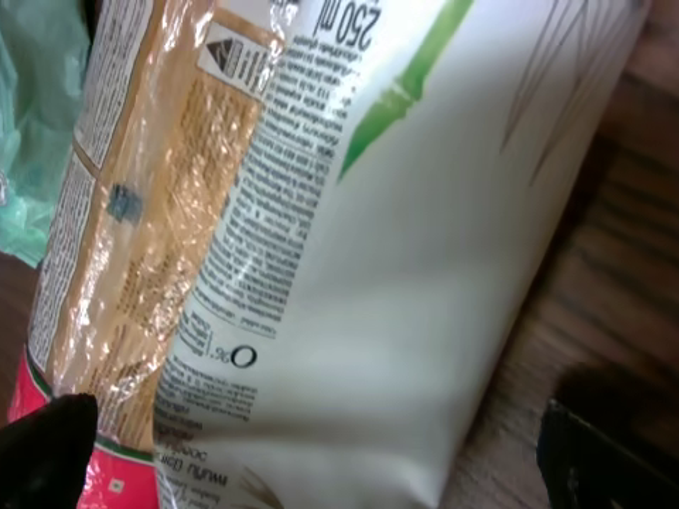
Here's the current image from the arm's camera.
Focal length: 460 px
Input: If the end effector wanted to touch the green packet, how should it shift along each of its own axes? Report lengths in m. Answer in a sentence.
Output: Go 0.111 metres to the left, 0.073 metres up and 0.112 metres forward.
